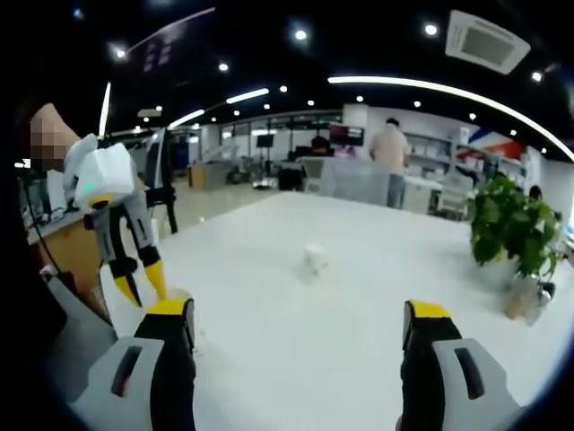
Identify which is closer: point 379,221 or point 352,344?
point 352,344

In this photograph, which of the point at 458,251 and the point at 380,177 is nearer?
the point at 458,251

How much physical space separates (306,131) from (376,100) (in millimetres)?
2268

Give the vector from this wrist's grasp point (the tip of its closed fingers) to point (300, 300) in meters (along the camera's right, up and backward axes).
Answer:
(-0.002, -0.110, -0.235)

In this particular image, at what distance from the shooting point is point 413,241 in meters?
0.612

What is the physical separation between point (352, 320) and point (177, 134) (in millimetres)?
6475

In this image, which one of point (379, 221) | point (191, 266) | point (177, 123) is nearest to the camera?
point (191, 266)

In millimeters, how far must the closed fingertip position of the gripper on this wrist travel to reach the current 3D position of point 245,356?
208

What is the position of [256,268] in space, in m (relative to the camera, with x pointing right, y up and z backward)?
(-0.101, -0.126, -0.461)

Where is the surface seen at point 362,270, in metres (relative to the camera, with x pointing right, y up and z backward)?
(0.171, -0.134, -0.460)

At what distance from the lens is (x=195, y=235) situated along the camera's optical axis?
62.4cm

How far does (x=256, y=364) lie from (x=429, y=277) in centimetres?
45.9

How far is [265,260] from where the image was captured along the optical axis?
0.501 metres

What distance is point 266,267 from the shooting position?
471 mm

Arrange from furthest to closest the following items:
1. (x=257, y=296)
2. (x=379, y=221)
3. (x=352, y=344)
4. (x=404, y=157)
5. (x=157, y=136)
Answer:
(x=404, y=157) > (x=379, y=221) > (x=157, y=136) > (x=257, y=296) > (x=352, y=344)

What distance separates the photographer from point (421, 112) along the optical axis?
3628 mm

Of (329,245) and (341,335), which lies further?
(329,245)

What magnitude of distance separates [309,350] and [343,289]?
0.174m

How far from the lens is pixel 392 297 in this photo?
356 millimetres

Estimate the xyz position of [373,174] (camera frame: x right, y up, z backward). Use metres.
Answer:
(0.468, 0.268, -1.069)

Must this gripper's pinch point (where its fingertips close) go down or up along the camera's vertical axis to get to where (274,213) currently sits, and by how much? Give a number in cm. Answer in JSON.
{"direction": "up", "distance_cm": 8.1}

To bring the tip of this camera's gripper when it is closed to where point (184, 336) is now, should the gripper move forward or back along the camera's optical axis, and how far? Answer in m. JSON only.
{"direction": "back", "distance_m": 0.065}

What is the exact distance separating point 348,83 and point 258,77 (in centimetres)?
209.6

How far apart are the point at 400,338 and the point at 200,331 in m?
0.354

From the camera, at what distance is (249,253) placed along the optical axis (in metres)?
0.530

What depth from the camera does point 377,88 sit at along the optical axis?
11.650 ft

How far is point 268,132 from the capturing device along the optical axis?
17.009ft
